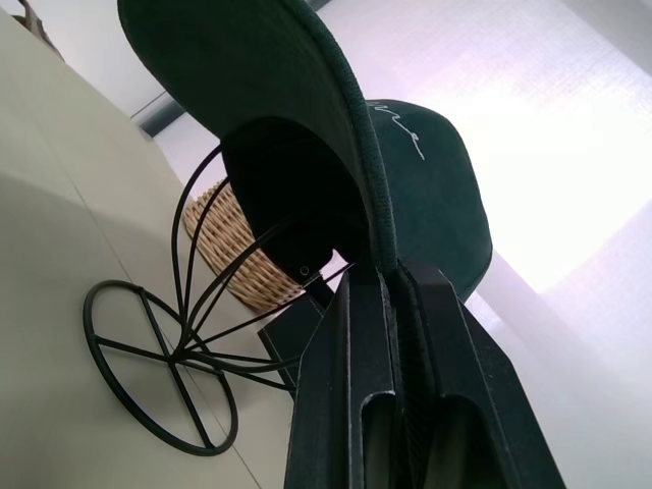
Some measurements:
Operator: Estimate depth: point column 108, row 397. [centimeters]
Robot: 18.9
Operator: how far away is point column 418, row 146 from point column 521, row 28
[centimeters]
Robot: 83.7
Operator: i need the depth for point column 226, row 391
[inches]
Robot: 12.2
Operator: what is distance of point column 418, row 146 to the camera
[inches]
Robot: 6.8
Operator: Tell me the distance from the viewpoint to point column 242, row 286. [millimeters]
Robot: 515
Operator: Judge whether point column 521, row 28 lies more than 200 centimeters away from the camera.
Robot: Nope
